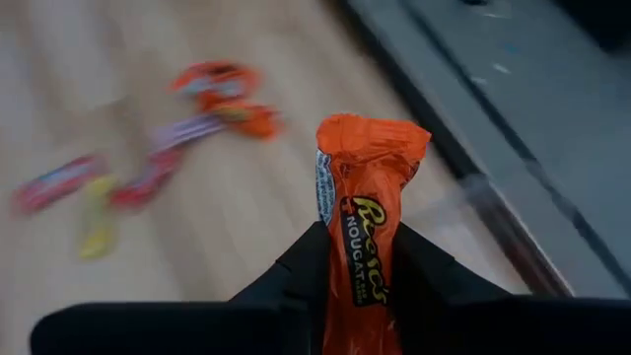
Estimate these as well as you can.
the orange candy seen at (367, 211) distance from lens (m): 0.091
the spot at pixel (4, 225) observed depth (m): 0.246
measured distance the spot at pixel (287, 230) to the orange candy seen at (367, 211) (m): 0.198
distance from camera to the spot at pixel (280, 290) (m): 0.063
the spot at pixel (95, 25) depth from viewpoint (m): 0.322
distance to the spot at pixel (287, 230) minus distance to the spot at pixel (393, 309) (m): 0.193
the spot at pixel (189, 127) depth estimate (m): 0.292
